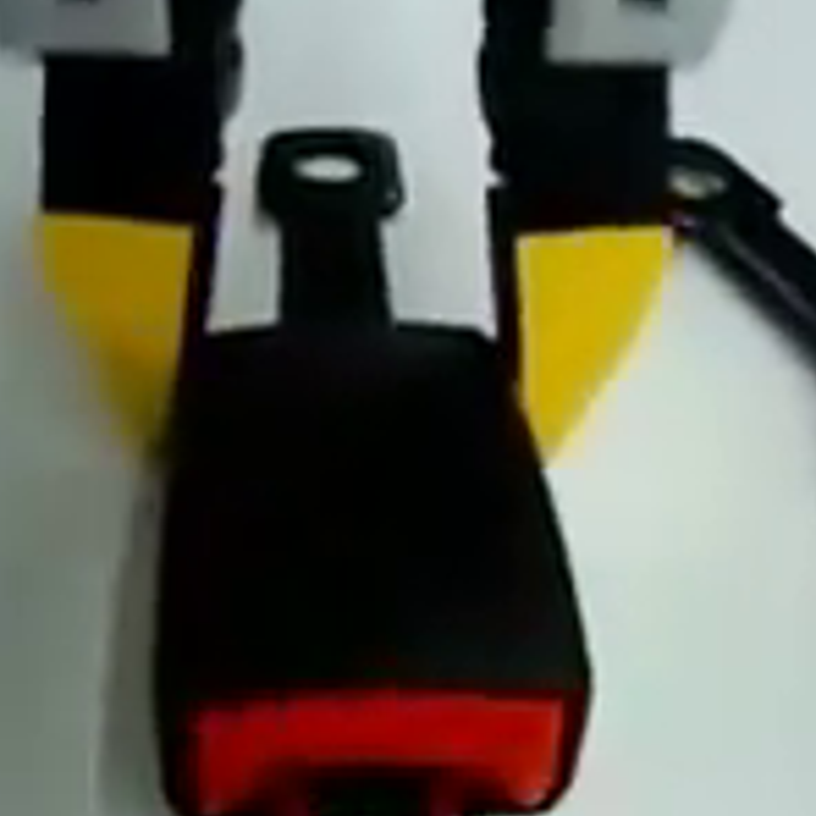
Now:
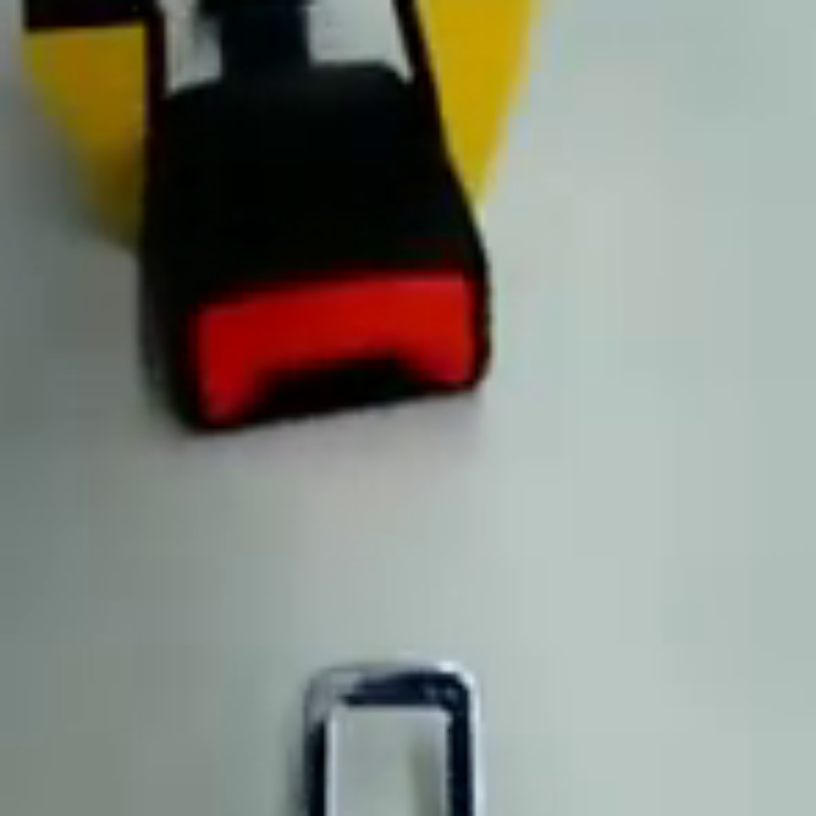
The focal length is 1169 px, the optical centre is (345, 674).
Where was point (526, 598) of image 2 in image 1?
out of view
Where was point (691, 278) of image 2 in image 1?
out of view
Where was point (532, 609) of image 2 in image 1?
out of view
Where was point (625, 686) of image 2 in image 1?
out of view
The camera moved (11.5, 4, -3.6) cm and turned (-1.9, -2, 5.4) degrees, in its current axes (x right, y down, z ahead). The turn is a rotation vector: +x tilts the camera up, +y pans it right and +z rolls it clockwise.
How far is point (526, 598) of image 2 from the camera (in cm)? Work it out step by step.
In image 1: out of view, so can't triangulate
Estimated depth ≈ 16.7 cm
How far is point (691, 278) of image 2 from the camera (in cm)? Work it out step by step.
In image 1: out of view, so can't triangulate
Estimated depth ≈ 19.7 cm
